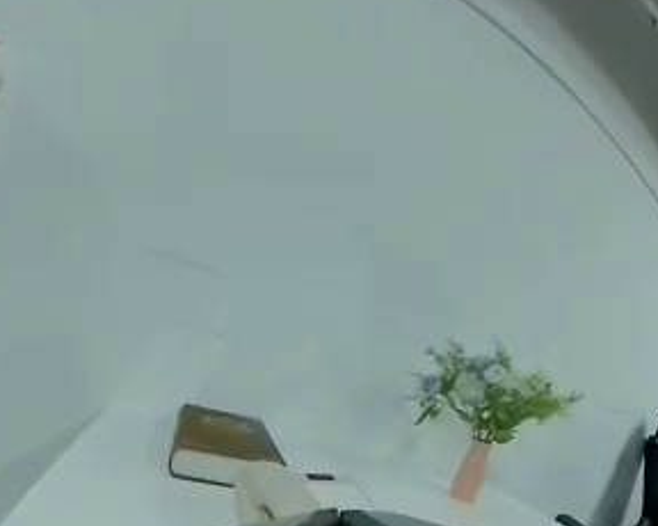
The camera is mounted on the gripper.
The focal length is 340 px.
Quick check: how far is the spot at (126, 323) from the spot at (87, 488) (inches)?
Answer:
Approximately 13.2 inches.
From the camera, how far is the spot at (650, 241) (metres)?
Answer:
1.286 metres, roughly.
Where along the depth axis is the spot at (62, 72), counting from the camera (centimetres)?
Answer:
It's roughly 59.2 centimetres from the lens.
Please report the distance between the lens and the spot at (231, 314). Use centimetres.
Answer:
The spot at (231, 314) sits about 64.1 centimetres away.
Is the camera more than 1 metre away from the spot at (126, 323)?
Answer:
no
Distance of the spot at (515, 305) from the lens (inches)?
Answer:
35.2 inches, roughly.
